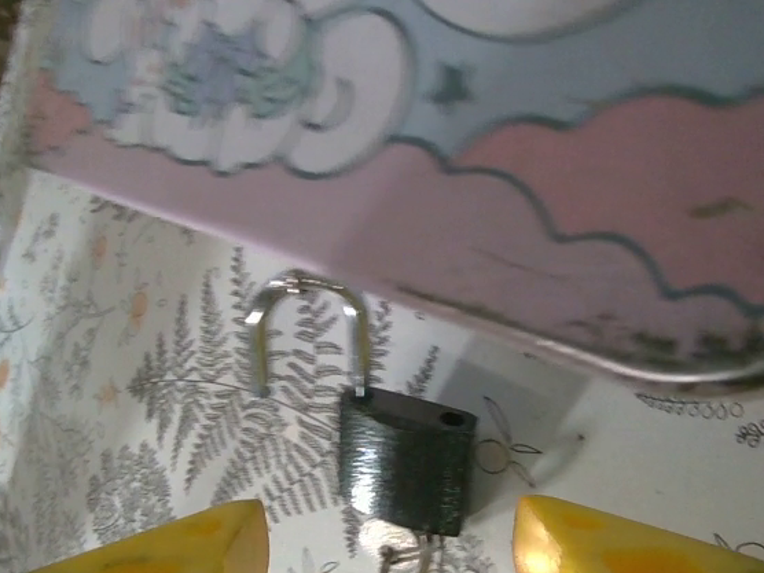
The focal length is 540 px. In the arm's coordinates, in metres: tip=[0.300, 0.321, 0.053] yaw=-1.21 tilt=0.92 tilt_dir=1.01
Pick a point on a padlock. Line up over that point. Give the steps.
Padlock: pixel (407, 463)
Going straight down, the gripper lands at: (478, 510)
Gap right in the image ≈ -0.010 m
Gap up in the image ≈ 0.010 m
Image right, in the arm's axes = (cos(yaw), sin(yaw)) = (cos(-1.21), sin(-1.21)) = (0.353, -0.936)
Image up, in the arm's axes = (-sin(yaw), cos(yaw)) = (0.936, 0.353)
Move = gap right × image right + gap up × image up = -0.010 × (0.353, -0.936) + 0.010 × (0.936, 0.353) = (0.006, 0.013) m
Target = tip + move = (0.300, 0.321) + (0.006, 0.013) = (0.306, 0.334) m
Distance to move = √(0.006² + 0.013²) = 0.014 m
Lined up before moving (within 0.02 m)? 0.014 < 0.02, so yes
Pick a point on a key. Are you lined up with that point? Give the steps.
Key: pixel (384, 537)
Going straight down, the gripper lands at: (478, 510)
Gap right in the image ≈ -0.033 m
Gap up in the image ≈ -0.009 m
Image right, in the arm's axes = (cos(yaw), sin(yaw)) = (cos(-1.21), sin(-1.21)) = (0.353, -0.936)
Image up, in the arm's axes = (-sin(yaw), cos(yaw)) = (0.936, 0.353)
Move = gap right × image right + gap up × image up = -0.033 × (0.353, -0.936) + (-0.009) × (0.936, 0.353) = (-0.020, 0.028) m
Target = tip + move = (0.300, 0.321) + (-0.020, 0.028) = (0.280, 0.349) m
Distance to move = √((-0.020)² + 0.028²) = 0.034 m
Lined up (within 0.02 m)? 0.034 ≥ 0.02, so no
